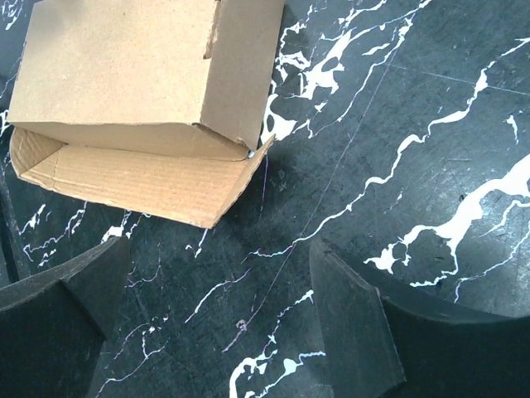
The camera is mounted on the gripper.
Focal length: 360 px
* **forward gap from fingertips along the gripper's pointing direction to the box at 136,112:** 71 mm.
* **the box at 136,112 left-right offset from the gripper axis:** Left: 42 mm.
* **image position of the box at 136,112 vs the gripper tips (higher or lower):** Higher.
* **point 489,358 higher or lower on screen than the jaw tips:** Lower.
